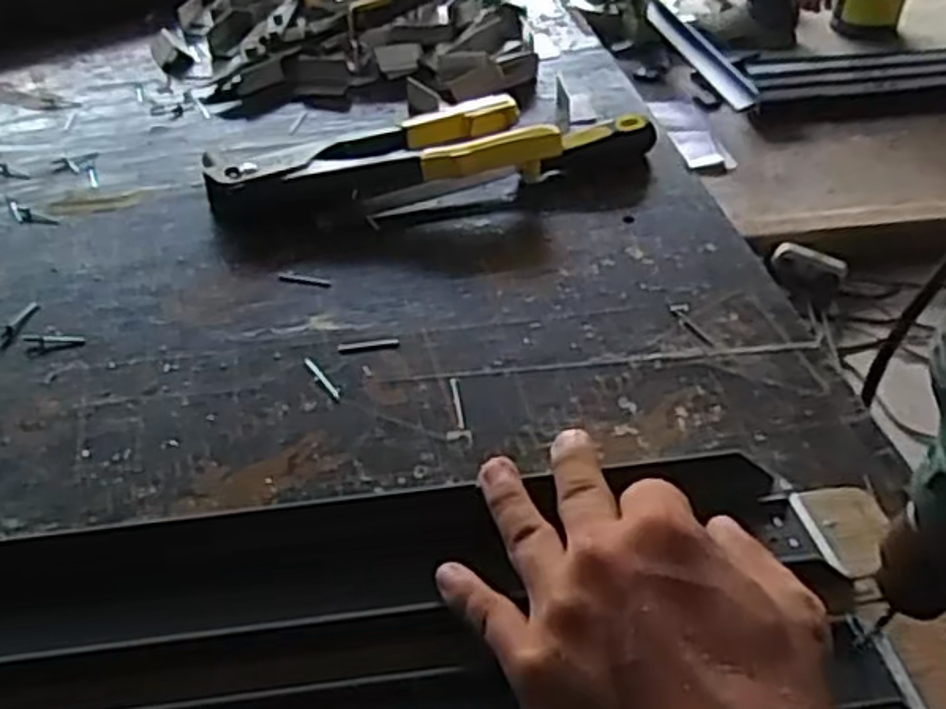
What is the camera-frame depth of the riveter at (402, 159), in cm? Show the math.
Opposite edges: (204, 187), (649, 117)
True span across the view ≈ 32.8 cm
Apparent span = sqrt((649 - 204)^2 + (187 - 117)^2) = 450 px
Focal length ≈ 930 px
Distance from the camera = focal length * true span / apparent span = 930 * 32.8 / 450 = 67.8 cm
